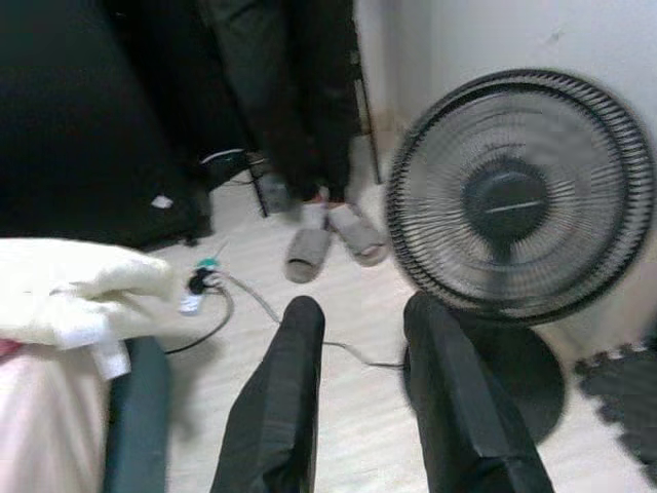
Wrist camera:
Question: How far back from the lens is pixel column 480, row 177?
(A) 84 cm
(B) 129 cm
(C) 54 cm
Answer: C

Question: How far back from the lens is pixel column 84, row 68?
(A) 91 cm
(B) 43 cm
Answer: A

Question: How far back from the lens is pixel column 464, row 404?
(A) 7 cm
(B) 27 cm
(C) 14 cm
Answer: A

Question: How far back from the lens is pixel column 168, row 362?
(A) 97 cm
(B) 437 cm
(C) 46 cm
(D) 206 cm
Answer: A

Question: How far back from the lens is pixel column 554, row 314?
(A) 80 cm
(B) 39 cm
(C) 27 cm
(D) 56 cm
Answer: D

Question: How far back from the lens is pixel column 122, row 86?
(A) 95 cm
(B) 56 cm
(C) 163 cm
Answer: A

